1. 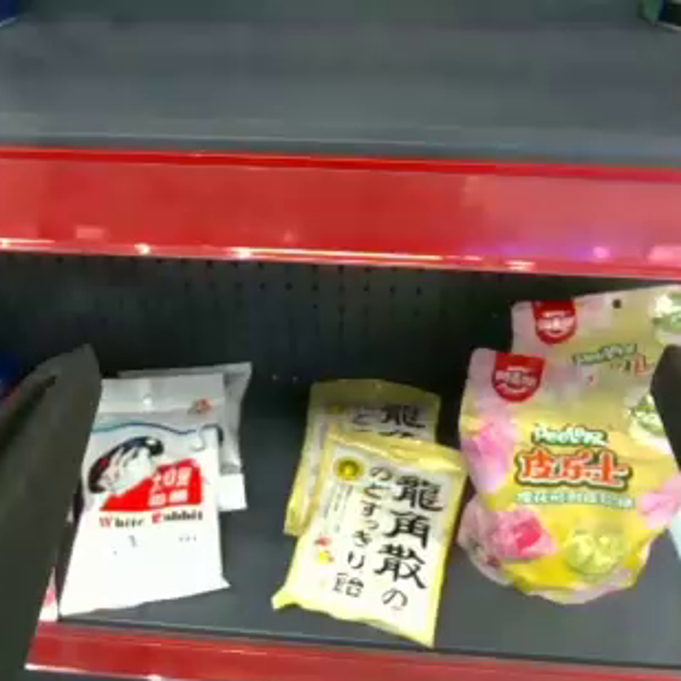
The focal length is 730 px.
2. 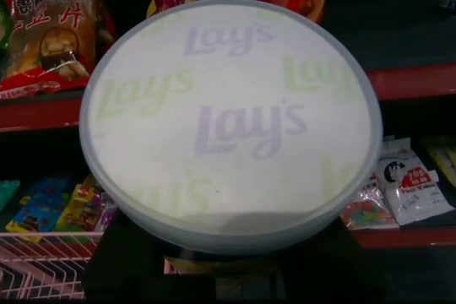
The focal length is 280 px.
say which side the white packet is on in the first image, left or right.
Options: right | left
left
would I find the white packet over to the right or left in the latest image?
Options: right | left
right
